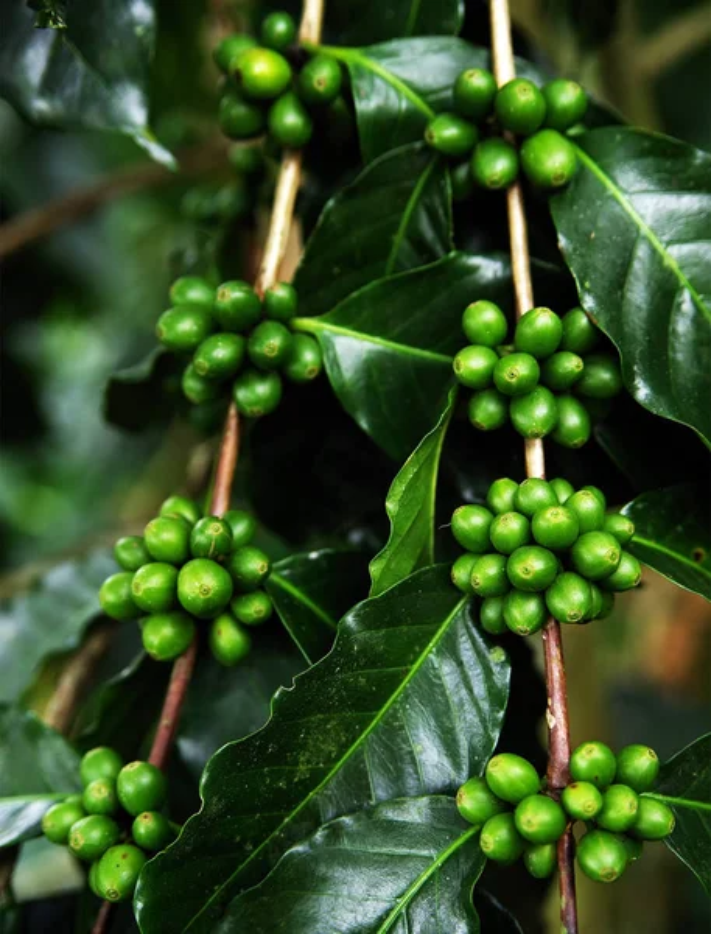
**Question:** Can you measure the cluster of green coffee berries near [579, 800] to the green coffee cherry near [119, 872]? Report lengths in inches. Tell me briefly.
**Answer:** Close to 4.7 inches.

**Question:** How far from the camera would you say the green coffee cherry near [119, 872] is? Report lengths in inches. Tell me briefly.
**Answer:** 14.8 inches, roughly.

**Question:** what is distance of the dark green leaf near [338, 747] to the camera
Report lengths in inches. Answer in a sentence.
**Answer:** Its depth is about 14.8 inches.

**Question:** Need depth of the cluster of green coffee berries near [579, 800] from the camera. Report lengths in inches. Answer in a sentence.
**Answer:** It's about 13.7 inches away.

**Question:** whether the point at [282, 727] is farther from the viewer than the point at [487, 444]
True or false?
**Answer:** False.

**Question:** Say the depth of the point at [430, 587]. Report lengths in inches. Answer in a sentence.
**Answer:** The point at [430, 587] sits about 15.2 inches away.

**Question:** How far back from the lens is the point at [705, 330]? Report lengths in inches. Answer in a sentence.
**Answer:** The camera is 15.7 inches from the point at [705, 330].

